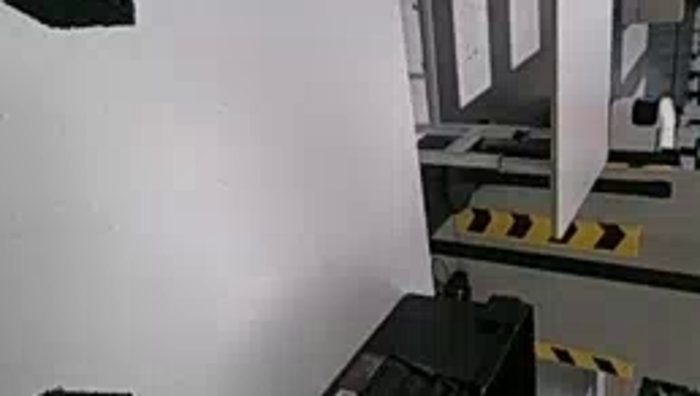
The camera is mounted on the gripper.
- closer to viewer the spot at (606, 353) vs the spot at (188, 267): the spot at (188, 267)
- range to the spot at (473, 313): 625 millimeters
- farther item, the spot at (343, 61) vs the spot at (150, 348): the spot at (343, 61)
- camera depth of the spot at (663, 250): 2350 millimeters
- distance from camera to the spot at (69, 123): 326 millimeters
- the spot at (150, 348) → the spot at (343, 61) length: 301 millimeters
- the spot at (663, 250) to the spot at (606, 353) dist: 554 millimeters
